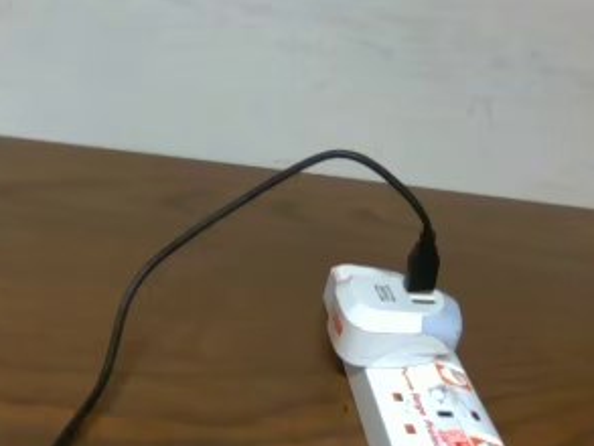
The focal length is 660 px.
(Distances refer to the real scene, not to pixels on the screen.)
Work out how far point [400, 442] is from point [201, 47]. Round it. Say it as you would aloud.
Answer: Thirty-nine centimetres
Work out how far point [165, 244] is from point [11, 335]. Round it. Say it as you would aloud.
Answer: Fourteen centimetres
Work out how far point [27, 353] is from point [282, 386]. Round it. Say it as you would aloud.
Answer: Fourteen centimetres
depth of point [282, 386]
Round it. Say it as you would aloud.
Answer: Thirty-six centimetres
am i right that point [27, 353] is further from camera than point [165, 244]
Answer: Nope
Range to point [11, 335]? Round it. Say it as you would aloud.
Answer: Thirty-five centimetres
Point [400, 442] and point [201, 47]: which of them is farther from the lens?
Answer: Point [201, 47]
